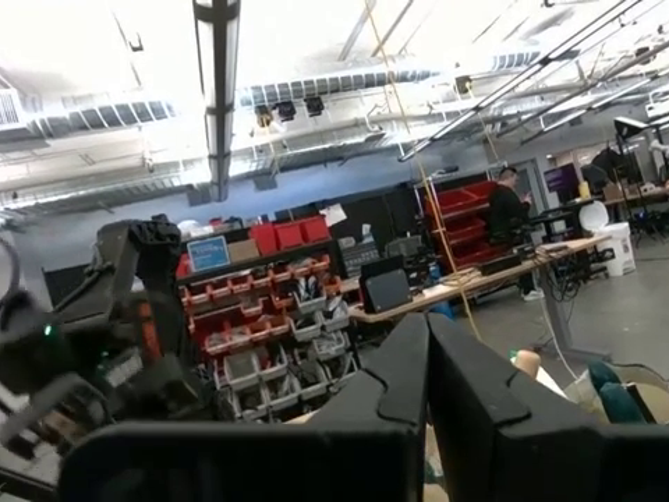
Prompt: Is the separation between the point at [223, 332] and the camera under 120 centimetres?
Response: No.

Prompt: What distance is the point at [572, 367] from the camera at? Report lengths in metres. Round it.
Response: 2.76 metres.

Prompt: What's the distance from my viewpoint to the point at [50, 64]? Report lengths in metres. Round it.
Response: 3.24 metres.

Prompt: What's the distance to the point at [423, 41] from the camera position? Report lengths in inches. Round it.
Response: 163 inches.

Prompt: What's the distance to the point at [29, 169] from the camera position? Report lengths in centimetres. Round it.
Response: 412 centimetres.

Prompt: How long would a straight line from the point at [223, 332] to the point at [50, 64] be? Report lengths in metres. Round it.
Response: 2.34 metres.

